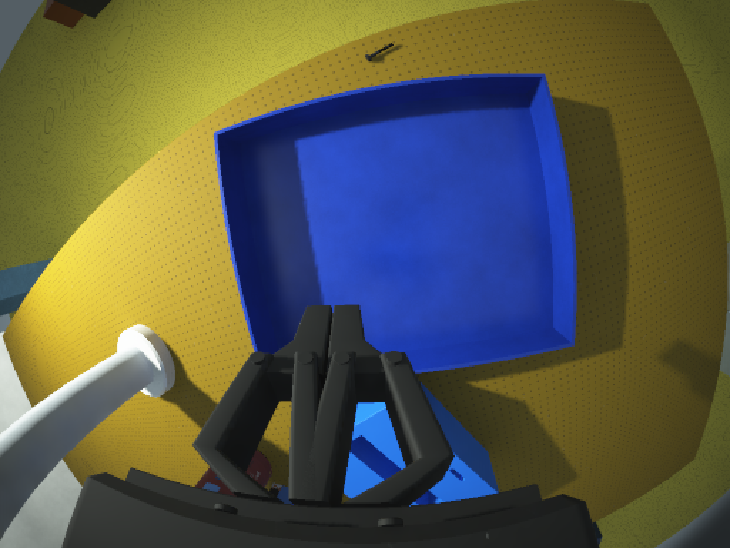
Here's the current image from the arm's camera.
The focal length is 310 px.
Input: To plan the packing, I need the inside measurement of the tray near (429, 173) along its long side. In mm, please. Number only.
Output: 247
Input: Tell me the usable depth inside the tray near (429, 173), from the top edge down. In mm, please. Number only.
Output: 35
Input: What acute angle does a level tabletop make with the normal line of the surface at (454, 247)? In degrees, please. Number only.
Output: 90
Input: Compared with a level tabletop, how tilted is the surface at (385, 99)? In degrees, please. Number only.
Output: 89
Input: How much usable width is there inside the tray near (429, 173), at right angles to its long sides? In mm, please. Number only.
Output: 200
